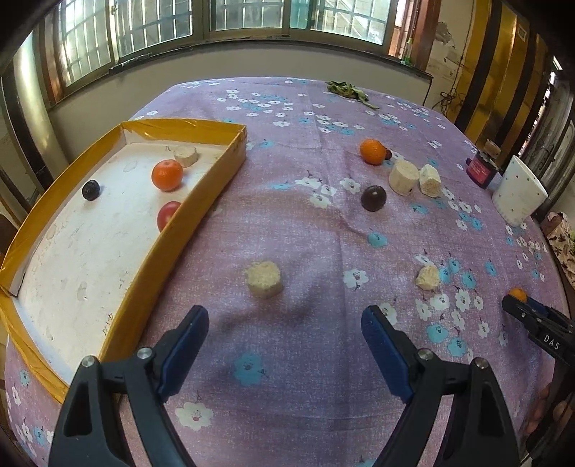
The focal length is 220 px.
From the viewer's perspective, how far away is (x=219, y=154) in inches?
9.94

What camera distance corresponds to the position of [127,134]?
0.255m

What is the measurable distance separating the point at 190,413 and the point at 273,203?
0.189m

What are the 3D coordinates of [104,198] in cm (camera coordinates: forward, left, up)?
(20.0, 22.0, 6.0)

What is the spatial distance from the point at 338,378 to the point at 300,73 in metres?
1.326

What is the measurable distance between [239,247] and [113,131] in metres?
0.294

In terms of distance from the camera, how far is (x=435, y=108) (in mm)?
994

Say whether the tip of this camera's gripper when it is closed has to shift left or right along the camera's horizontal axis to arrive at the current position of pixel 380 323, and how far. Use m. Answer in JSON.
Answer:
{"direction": "right", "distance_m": 0.045}

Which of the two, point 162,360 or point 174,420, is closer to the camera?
point 162,360

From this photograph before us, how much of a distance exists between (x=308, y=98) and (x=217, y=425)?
0.540 m

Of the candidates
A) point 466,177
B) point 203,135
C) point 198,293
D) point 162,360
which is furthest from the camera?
point 466,177

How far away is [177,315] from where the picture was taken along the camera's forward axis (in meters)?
0.144

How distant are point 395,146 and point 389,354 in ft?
1.129

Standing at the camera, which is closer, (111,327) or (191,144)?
(111,327)

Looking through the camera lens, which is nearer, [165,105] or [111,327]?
[111,327]

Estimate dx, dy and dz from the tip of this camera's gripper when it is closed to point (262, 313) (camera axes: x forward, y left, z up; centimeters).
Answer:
(2.0, 1.5, -1.1)

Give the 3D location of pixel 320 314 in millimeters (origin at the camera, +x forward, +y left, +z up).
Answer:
(153, -26, -48)

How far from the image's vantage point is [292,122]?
318mm

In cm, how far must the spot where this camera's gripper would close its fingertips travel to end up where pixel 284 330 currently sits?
2.6

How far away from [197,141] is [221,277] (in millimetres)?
199

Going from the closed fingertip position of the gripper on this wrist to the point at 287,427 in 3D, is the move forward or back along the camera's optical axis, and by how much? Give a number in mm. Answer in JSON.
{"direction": "back", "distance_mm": 24}

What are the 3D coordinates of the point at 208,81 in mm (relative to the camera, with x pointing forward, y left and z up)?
(476, 219, 480)

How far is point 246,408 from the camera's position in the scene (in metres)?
0.112

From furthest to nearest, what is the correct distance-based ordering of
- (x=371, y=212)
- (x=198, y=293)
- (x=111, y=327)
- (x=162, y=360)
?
(x=371, y=212) > (x=198, y=293) > (x=111, y=327) > (x=162, y=360)

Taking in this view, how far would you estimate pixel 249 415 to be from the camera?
110mm

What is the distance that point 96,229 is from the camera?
6.88 inches

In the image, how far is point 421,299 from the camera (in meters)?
0.161
